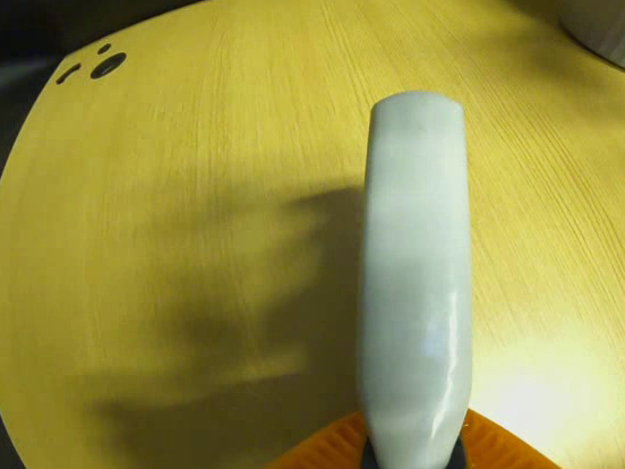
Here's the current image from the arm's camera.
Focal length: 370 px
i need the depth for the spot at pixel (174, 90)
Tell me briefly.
308 millimetres, roughly.
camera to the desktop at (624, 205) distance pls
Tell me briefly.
Estimated at 200 millimetres.
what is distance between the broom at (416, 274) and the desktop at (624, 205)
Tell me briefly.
Close to 229 millimetres.
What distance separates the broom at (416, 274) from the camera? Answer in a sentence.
The camera is 103 millimetres from the broom at (416, 274).
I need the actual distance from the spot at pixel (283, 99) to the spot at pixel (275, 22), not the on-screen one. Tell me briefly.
About 157 millimetres apart.
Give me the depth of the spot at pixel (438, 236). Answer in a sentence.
It's roughly 106 millimetres from the lens.
